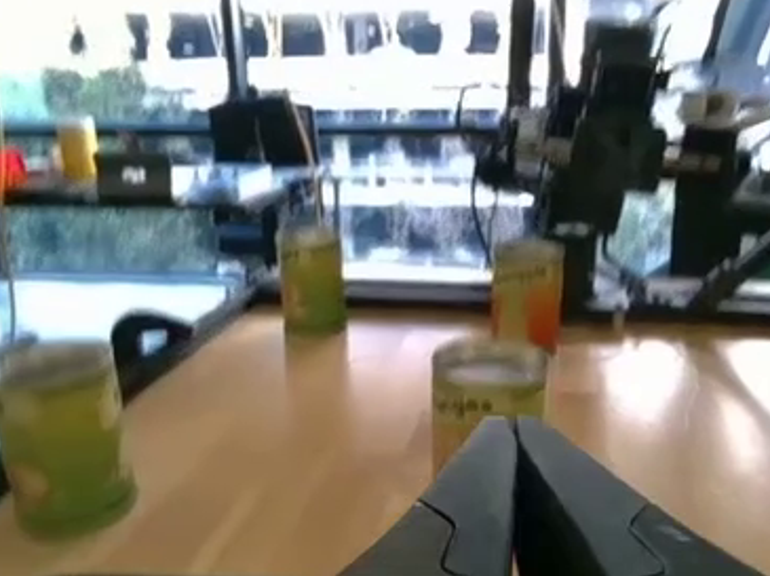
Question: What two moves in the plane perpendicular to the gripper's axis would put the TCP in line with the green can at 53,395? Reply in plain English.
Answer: The alignment correction needed for the green can at 53,395 in the gripper's own frame is 0.223 meters left and 0.106 meters down.

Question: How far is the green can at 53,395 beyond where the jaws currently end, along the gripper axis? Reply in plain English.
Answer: The fingertips would draw even with the green can at 53,395 after a forward move of 0.237 meters.

